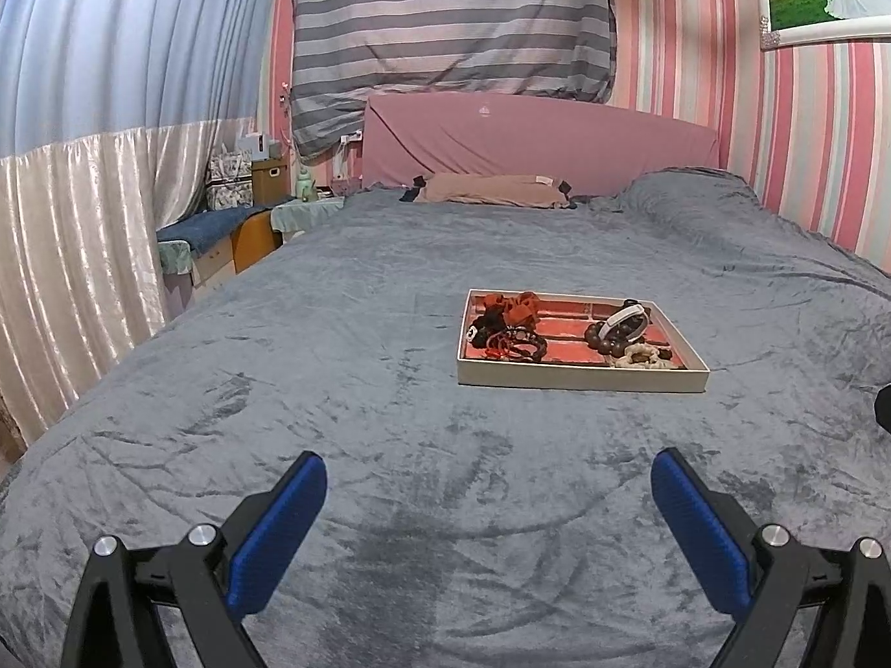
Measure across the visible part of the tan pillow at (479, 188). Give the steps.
Physical span ≈ 67.6 cm
Edge pixels: (425, 185), (565, 193)
Apparent span = √((565 − 425)² + (193 − 185)²) = 140 px
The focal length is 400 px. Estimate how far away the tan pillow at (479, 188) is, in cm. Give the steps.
Distance from the camera = focal length × physical span ÷ apparent span = 400 × 67.6 ÷ 140 = 193.1 cm
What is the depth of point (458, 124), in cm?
187.2
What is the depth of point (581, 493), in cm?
32.8
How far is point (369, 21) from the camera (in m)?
1.560
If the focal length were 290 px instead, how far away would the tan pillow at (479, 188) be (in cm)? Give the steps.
Distance from the camera = focal length × physical span ÷ apparent span = 290 × 67.6 ÷ 140 = 140.0 cm
